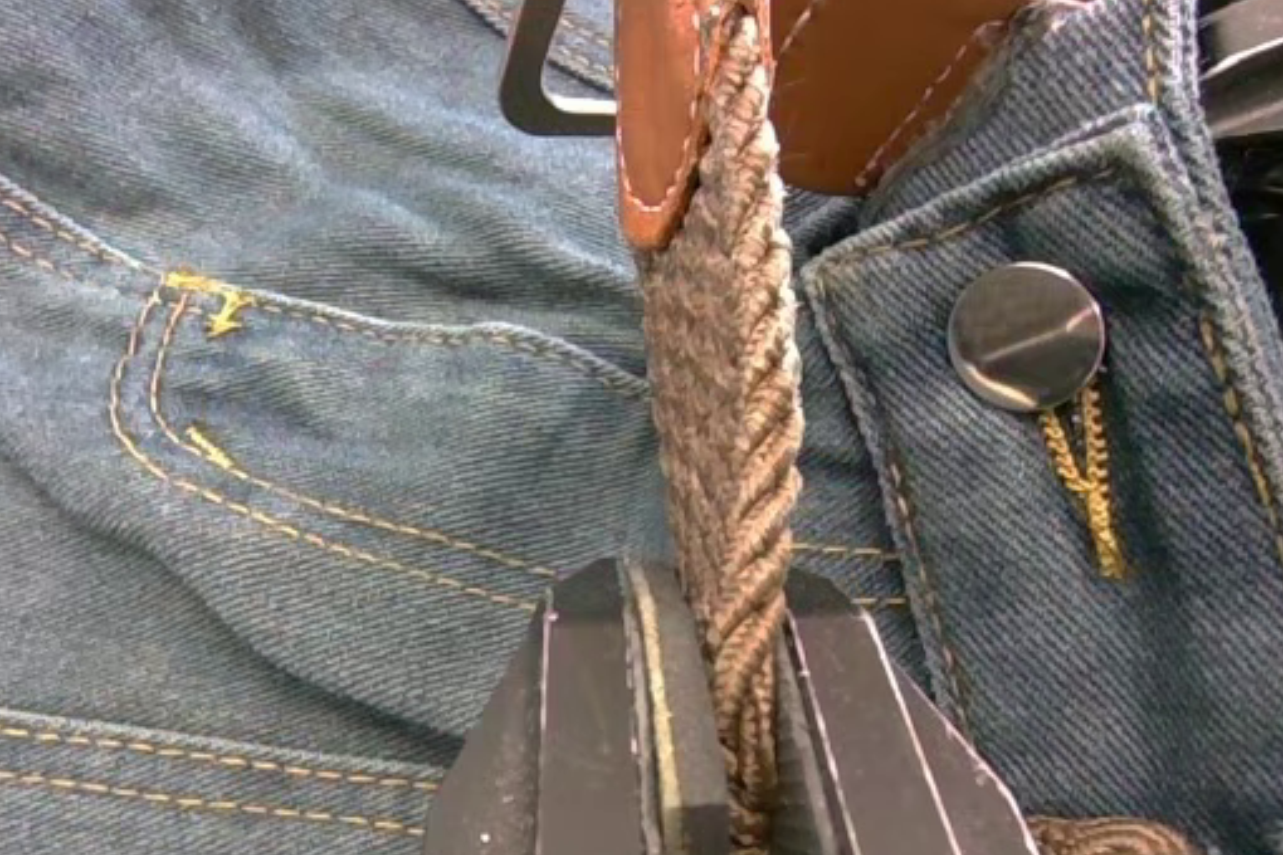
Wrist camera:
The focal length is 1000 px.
The estimated distance from the metal button to the braided belt is 4.6 centimeters.
When the metal button and the braided belt are compared by distance to the camera, the closer is the braided belt.
To grasp the metal button, the gripper must open about 1.5 centimeters.
